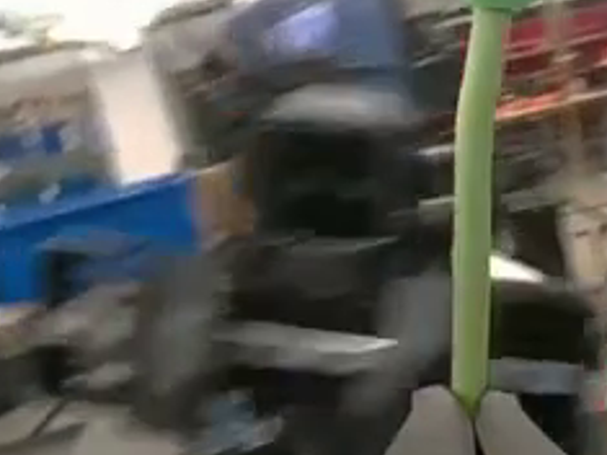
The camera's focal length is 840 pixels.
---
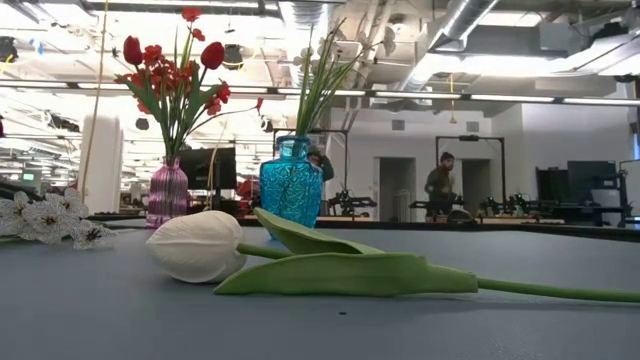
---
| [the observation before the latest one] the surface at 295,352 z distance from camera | 26.9 cm. |
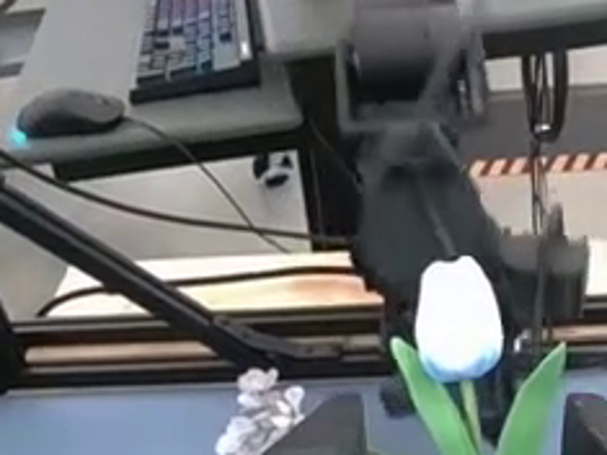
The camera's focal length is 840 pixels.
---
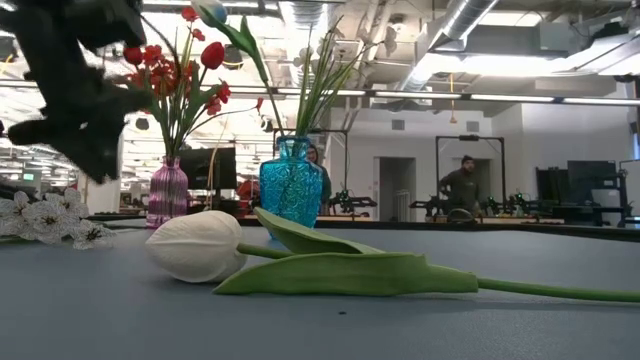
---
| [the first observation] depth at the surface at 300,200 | 29.6 cm. |
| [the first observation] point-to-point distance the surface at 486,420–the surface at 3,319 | 225.6 cm. |
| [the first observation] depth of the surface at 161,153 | 444.1 cm. |
